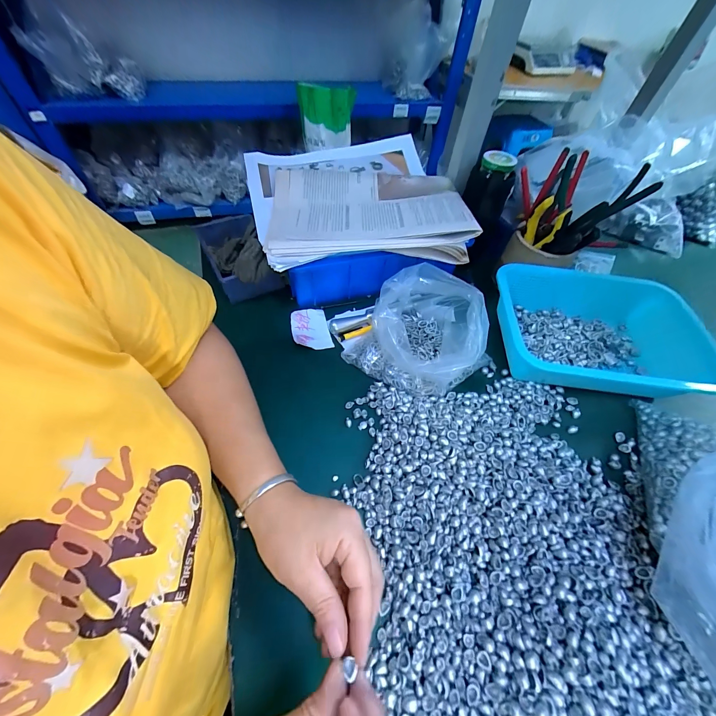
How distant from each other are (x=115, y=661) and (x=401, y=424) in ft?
0.935

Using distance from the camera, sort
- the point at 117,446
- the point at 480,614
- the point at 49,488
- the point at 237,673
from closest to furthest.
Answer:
the point at 49,488 → the point at 117,446 → the point at 237,673 → the point at 480,614

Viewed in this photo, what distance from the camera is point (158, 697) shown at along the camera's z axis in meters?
0.173

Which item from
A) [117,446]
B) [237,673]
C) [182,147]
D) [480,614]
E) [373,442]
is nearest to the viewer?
[117,446]

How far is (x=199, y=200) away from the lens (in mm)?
1982

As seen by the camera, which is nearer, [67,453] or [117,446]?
[67,453]

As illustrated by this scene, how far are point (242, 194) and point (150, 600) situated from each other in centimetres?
227.7

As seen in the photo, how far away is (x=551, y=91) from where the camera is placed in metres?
1.534

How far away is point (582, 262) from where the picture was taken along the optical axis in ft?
1.860

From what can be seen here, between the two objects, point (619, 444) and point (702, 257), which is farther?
point (702, 257)

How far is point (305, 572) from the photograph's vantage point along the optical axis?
0.204m

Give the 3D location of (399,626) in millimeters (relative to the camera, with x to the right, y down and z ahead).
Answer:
(36, 230, 261)

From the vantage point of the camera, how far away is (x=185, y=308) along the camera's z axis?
0.861 feet

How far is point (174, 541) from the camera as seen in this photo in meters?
0.193

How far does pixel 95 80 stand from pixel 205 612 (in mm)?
2532

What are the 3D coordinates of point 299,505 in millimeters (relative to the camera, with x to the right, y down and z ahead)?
(-44, 109, 227)

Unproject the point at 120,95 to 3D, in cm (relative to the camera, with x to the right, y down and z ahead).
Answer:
(-135.7, -149.9, 174.4)

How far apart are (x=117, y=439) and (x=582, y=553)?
39.9 cm

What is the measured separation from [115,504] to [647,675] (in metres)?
0.412

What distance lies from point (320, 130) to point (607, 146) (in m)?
1.861

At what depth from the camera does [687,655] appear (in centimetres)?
25.1

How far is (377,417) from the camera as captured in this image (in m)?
0.376

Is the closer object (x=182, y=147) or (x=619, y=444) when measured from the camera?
(x=619, y=444)
